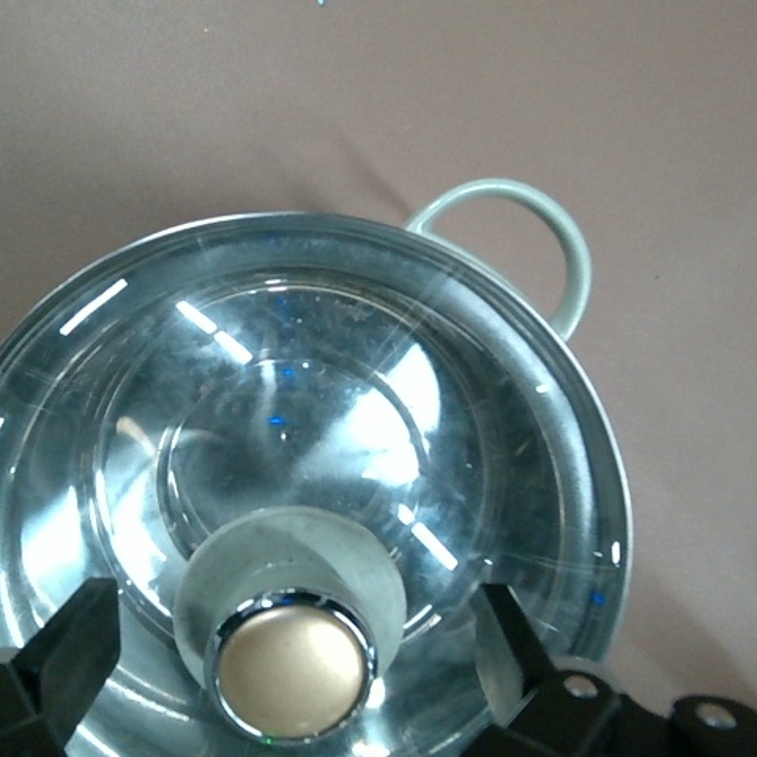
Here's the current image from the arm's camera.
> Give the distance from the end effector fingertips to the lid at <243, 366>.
0.156 m
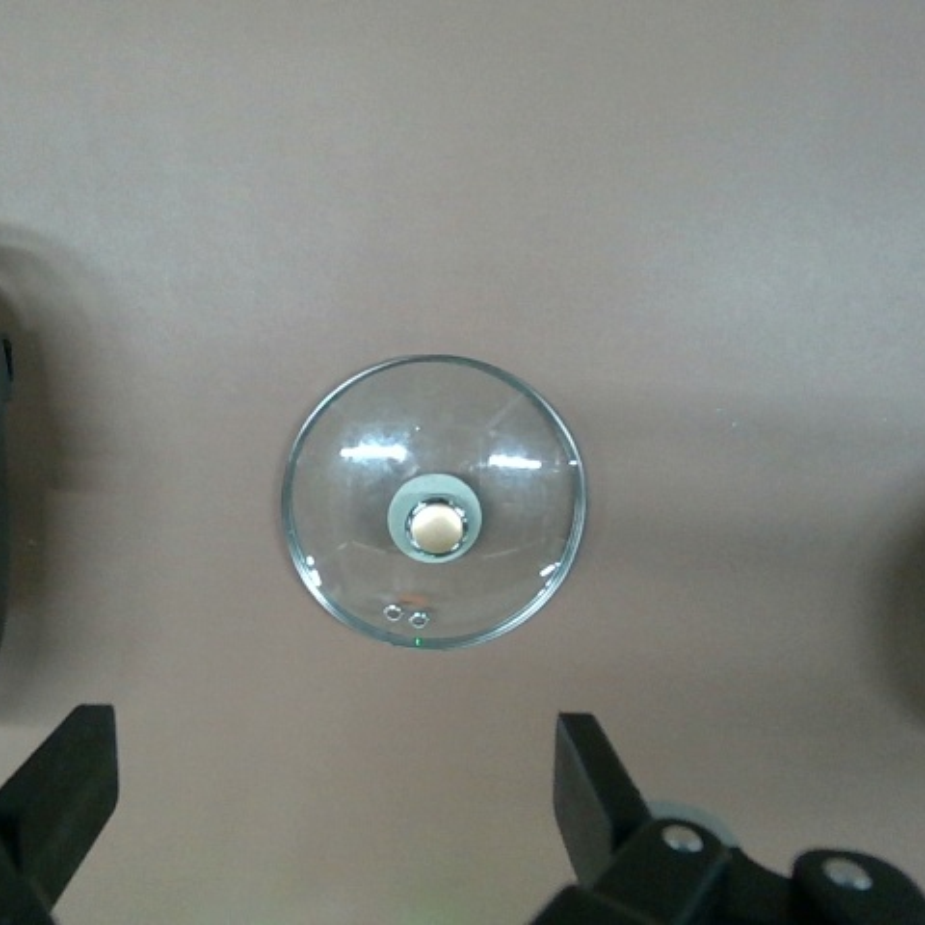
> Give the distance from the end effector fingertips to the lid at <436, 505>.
0.383 m
